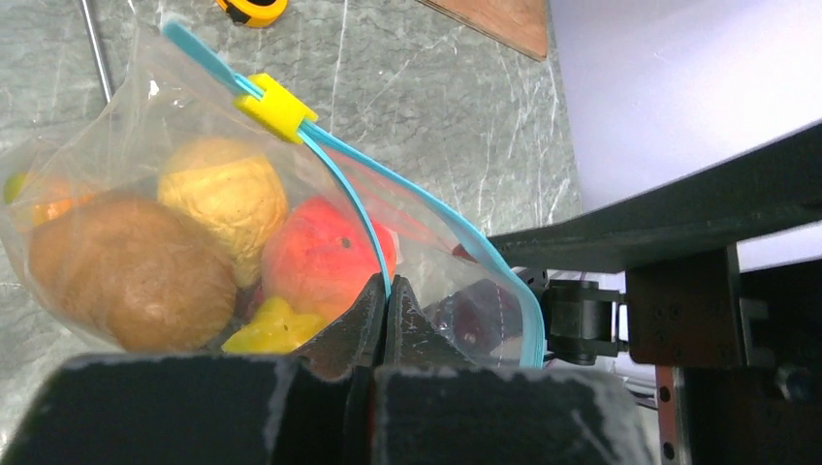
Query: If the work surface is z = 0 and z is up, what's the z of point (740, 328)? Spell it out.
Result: Thirty centimetres.
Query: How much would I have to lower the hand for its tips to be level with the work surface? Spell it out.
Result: Twenty-one centimetres.
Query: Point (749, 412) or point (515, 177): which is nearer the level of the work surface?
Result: Point (515, 177).
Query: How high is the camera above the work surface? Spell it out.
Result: Thirty-three centimetres.
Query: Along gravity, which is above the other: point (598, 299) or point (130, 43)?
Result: Point (598, 299).
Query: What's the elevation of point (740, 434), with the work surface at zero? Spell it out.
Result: Thirty centimetres.
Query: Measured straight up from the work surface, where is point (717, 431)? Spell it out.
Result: Twenty-nine centimetres.
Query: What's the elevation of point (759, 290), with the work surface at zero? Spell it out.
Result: Thirty centimetres.
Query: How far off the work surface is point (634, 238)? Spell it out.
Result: Twenty-eight centimetres.
